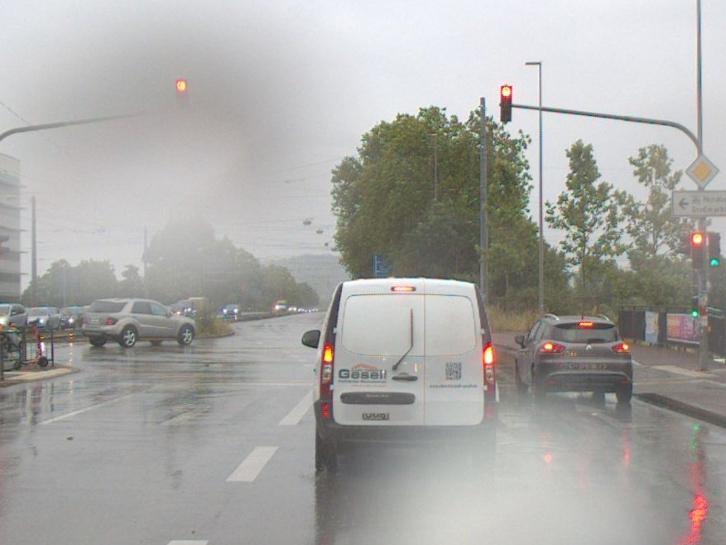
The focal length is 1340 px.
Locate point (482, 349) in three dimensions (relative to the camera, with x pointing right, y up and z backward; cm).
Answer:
(110, -68, -1230)

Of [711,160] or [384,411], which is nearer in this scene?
[384,411]

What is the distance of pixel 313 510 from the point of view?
478 inches

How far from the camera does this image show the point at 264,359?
12214 mm

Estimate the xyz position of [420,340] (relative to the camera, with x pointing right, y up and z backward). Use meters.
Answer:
(0.52, -0.59, -12.25)

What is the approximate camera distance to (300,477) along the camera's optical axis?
40.3ft

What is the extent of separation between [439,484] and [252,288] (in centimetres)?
241

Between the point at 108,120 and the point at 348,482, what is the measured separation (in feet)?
70.5

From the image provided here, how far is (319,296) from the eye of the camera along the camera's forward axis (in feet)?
40.0

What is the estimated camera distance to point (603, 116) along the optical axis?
31.9 metres

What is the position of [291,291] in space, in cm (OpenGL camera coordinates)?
(-65, -17, -1226)

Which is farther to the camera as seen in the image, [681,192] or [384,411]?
[681,192]

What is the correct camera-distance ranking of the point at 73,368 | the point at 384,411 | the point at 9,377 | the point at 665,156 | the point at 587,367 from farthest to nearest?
the point at 665,156
the point at 73,368
the point at 9,377
the point at 587,367
the point at 384,411

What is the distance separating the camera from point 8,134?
32254 mm

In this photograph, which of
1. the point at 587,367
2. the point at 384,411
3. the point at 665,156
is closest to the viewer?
the point at 384,411

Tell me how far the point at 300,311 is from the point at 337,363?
22.0 inches

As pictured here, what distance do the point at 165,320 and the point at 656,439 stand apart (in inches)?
968

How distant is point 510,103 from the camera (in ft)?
104

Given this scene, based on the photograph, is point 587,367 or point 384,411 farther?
point 587,367

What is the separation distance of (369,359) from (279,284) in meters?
1.06

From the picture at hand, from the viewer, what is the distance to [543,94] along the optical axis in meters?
32.2

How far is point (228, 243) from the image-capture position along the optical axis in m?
12.2

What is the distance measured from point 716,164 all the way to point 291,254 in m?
21.6
